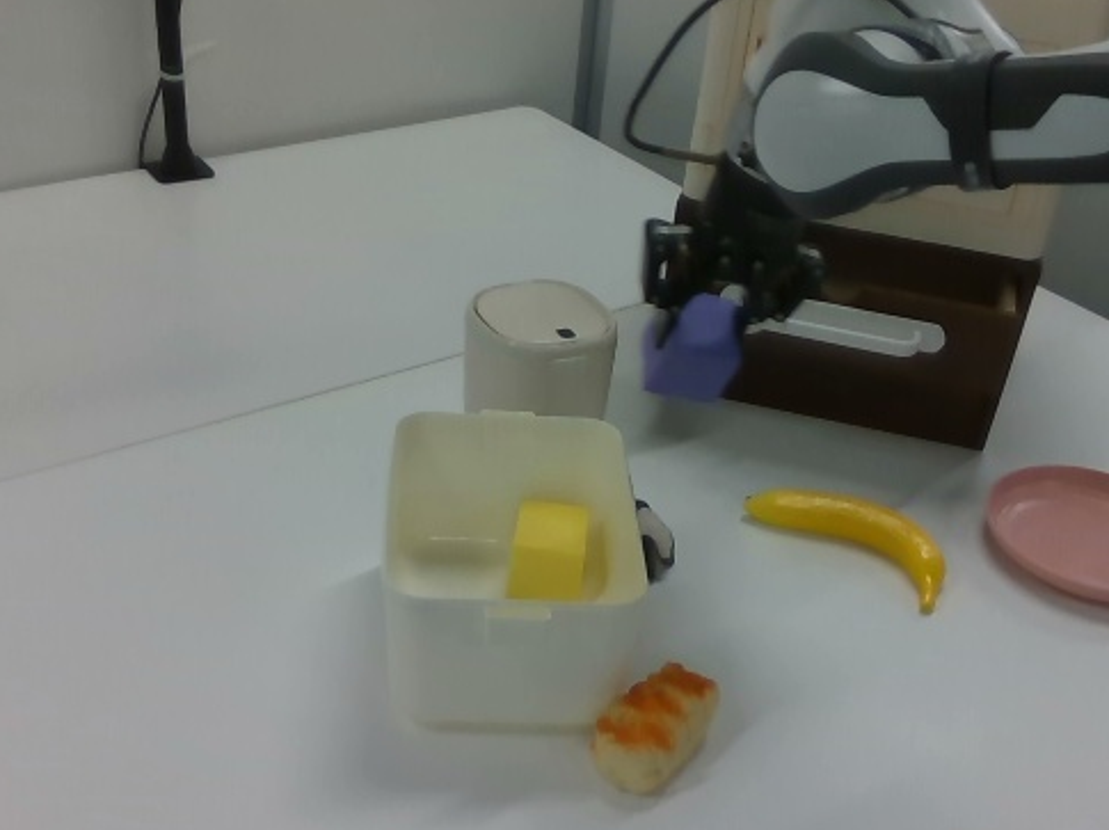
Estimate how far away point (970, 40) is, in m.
0.797
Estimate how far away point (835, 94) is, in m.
0.742
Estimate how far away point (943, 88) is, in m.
0.705
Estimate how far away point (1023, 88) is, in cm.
67.8
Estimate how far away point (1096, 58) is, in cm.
66.0
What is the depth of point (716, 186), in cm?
95.4
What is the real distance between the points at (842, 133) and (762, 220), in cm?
19.9
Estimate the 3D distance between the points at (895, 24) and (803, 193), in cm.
13.4
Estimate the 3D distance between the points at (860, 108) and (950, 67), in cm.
5.0
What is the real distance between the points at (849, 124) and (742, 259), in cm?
26.1
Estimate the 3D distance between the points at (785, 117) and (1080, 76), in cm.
16.1
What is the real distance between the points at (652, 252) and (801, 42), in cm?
24.0
